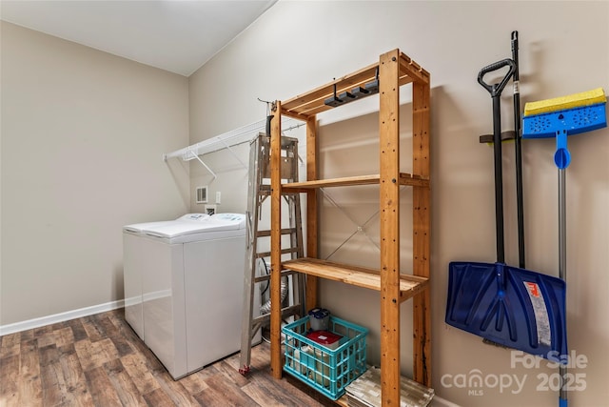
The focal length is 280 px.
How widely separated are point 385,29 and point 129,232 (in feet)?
8.12

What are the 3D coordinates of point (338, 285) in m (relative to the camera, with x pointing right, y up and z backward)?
(0.23, -0.55, -1.85)

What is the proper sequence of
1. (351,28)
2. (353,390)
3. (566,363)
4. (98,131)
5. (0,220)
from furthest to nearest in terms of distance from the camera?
(98,131) > (0,220) > (351,28) > (353,390) > (566,363)

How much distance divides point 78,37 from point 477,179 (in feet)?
11.9

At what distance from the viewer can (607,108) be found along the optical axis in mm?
1007

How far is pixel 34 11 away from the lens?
2320 mm

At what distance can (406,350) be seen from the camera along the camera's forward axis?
1523mm

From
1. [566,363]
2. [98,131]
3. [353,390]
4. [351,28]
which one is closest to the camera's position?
[566,363]

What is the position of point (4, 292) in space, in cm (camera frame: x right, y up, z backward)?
(-261, -77, -242)

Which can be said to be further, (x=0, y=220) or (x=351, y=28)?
(x=0, y=220)

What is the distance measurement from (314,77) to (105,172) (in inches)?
95.9

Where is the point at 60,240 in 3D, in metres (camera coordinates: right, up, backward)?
(-2.35, -0.36, -2.67)

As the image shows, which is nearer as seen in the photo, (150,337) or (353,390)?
(353,390)

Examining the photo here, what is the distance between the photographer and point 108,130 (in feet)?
9.66

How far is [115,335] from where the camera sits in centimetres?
237

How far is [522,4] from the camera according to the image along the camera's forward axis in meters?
1.16

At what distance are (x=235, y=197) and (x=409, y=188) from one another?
1.75 meters

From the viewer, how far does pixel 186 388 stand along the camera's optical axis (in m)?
1.67

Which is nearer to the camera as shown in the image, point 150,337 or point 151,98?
point 150,337

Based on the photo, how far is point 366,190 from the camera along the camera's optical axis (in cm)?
170

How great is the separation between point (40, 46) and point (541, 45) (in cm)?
380

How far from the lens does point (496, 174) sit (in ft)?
3.77

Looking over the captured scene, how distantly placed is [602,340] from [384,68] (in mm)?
1333
